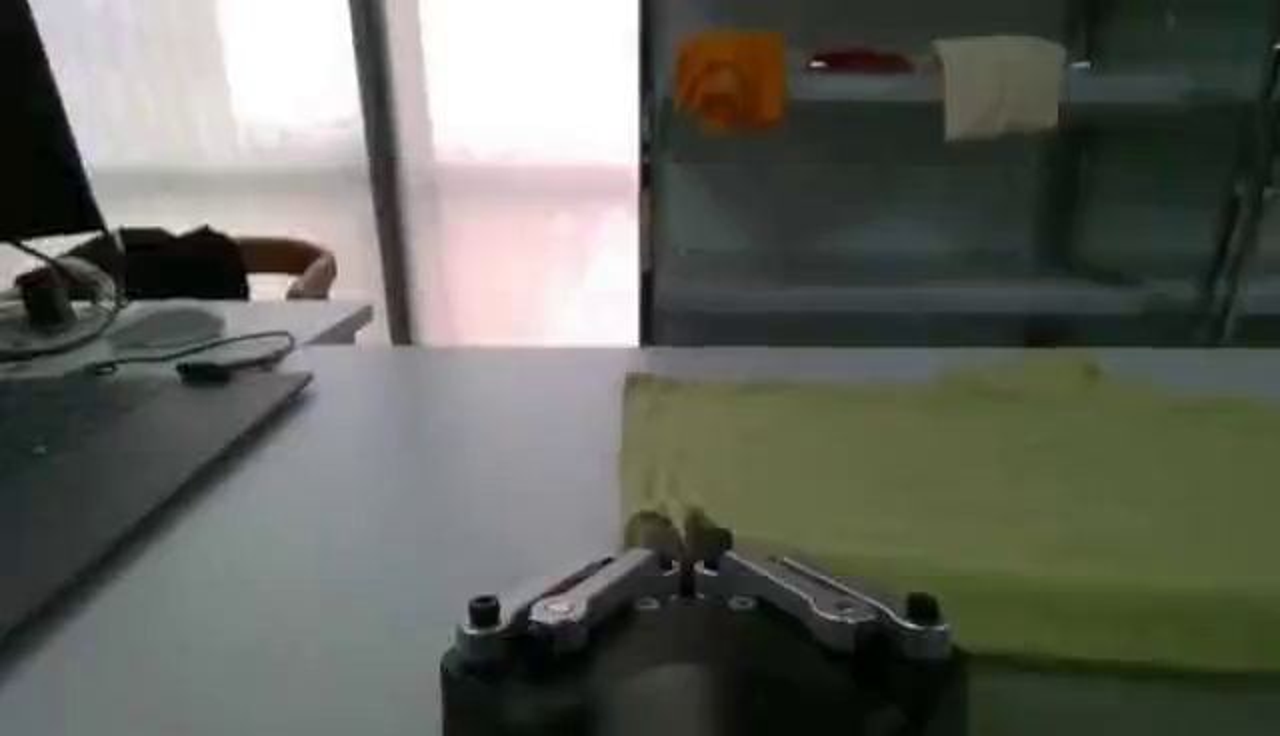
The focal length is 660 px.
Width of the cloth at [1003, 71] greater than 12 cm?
Yes
